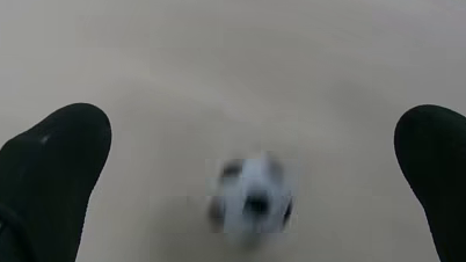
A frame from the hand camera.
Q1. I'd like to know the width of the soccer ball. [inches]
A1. 0.8

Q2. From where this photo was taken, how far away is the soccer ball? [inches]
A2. 4.6

